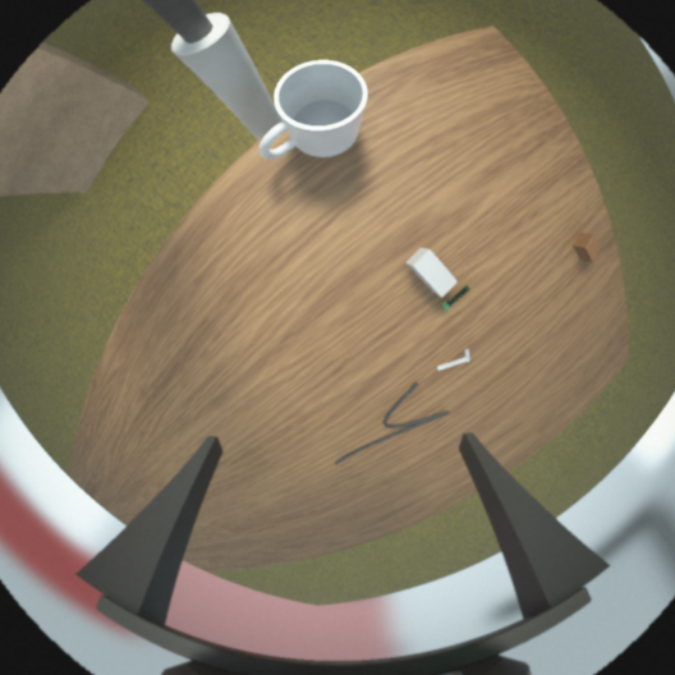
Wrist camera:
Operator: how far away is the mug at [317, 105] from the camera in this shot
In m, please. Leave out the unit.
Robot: 0.217
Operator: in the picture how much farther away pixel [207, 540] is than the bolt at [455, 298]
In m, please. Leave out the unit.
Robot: 0.296
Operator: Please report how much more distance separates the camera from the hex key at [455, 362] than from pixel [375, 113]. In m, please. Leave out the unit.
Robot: 0.118
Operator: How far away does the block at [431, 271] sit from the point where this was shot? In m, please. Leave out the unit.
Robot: 0.269
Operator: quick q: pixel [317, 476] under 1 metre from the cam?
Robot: yes
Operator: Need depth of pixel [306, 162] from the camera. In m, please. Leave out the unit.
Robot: 0.250
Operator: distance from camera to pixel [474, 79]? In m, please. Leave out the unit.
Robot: 0.191
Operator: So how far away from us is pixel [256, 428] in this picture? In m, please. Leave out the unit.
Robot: 0.391
